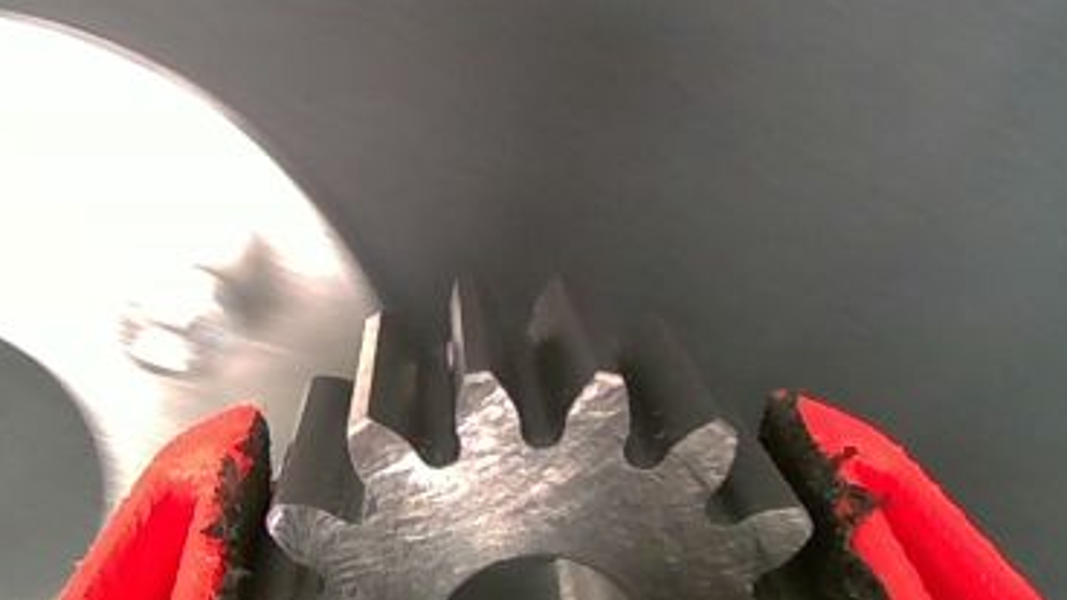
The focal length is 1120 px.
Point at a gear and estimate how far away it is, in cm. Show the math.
Pixel: (534, 540)
Edges: (262, 568), (775, 568)
Size in the image = 775 - 262 = 513 px
Physical size ≈ 3.6 cm
Distance = focal length × physical size / size in the image = 1120 × 3.6 / 513 = 7.9 cm
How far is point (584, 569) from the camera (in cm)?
8.4
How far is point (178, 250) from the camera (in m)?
0.16
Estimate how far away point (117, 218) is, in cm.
15.5
